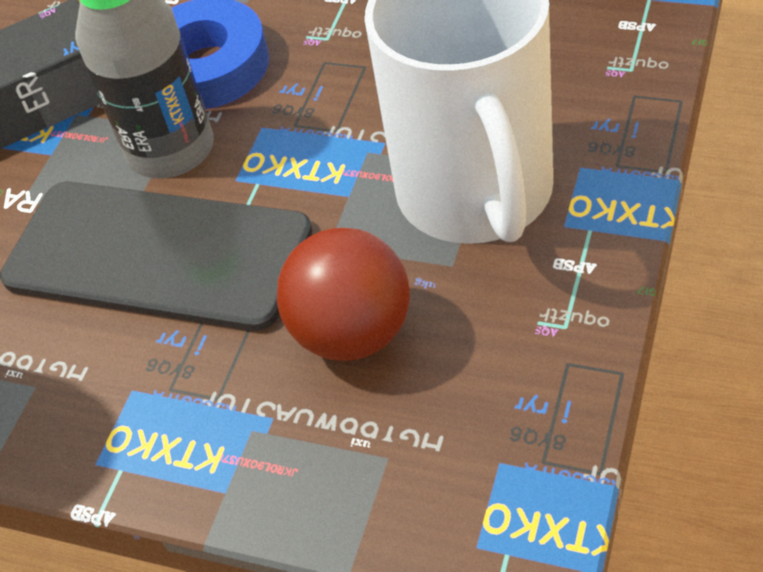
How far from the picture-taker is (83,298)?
0.563m

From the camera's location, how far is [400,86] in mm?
499

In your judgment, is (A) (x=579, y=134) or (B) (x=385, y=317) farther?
(A) (x=579, y=134)

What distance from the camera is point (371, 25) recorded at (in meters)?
0.502

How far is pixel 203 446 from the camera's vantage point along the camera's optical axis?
0.511 metres

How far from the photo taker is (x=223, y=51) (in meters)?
0.641

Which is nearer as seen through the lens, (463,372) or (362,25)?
(463,372)

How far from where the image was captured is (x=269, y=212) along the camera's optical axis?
579 mm

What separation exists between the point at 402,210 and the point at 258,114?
0.109 meters

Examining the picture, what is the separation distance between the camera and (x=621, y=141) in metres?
0.590

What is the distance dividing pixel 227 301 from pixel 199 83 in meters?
0.140

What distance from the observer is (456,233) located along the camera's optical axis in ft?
1.829

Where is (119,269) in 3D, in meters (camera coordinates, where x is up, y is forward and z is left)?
(0.008, 0.569, 0.123)

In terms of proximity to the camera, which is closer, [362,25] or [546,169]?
[546,169]

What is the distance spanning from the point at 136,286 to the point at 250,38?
6.40 inches

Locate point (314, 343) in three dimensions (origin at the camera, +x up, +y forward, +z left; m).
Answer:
(-0.024, 0.501, 0.028)

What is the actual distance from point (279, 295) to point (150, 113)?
133 millimetres
